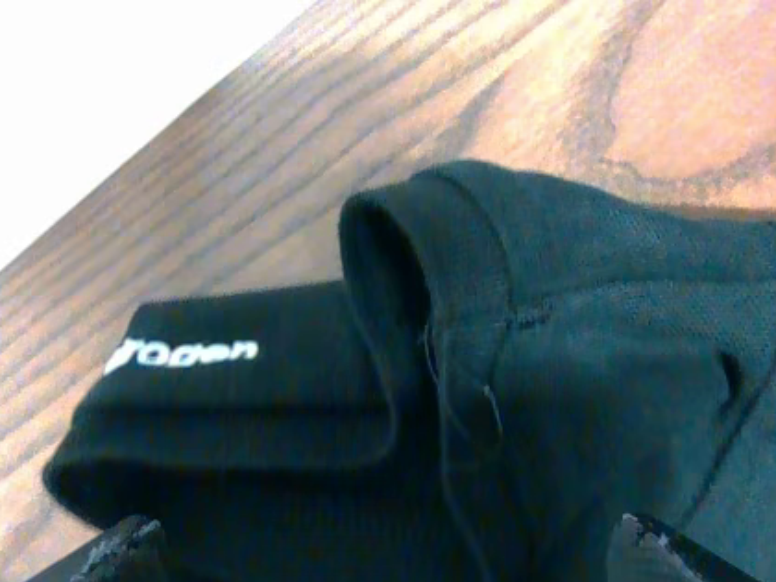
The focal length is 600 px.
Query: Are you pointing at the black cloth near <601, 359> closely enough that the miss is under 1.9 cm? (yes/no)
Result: no
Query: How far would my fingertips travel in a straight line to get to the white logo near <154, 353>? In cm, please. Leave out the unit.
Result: 7.4
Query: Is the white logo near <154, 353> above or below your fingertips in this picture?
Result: above
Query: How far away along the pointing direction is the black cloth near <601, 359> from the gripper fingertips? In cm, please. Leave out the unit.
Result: 3.4
